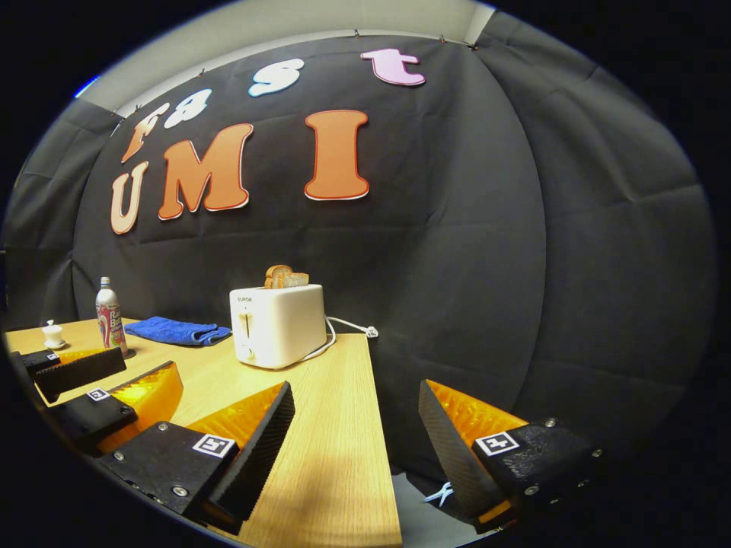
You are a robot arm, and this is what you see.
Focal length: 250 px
the spot at column 339, row 271 distance to camera - 60.3 centimeters
the spot at column 322, row 387 distance to camera - 34.1 centimeters
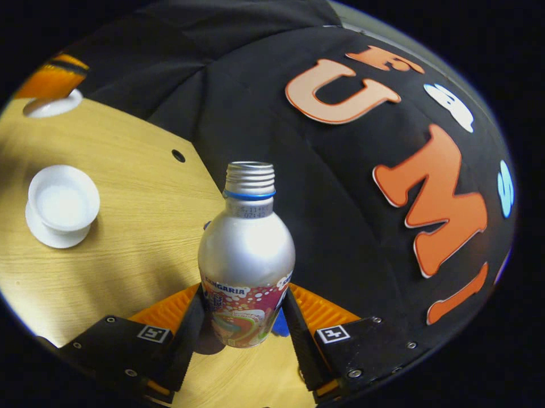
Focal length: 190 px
the spot at column 304, row 324 distance to camera - 8.0 centimeters
the spot at column 307, row 334 distance to camera - 7.1 centimeters
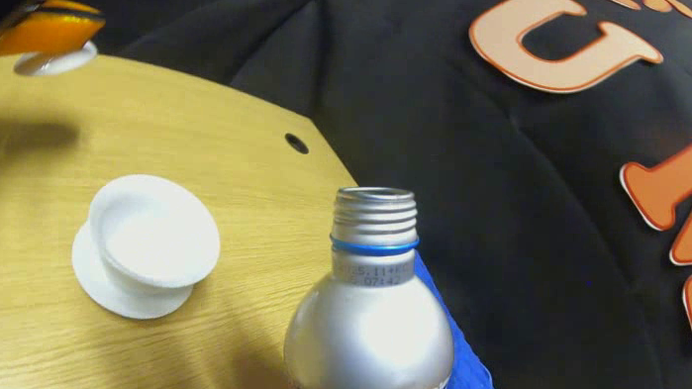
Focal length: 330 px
the spot at column 266, row 350 distance to camera - 20.6 centimeters
the spot at column 378, row 320 distance to camera - 8.0 centimeters
